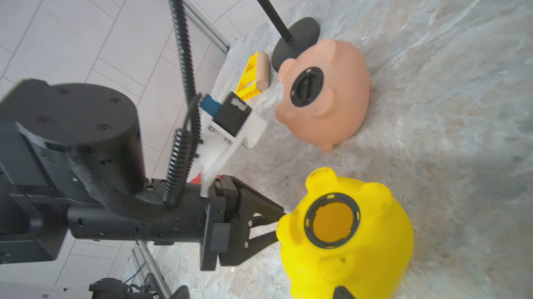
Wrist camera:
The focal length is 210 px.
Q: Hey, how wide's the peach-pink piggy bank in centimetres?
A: Measured across, the peach-pink piggy bank comes to 10.1 centimeters.
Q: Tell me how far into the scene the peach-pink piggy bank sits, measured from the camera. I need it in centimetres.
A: The distance between the lens and the peach-pink piggy bank is 22.3 centimeters.
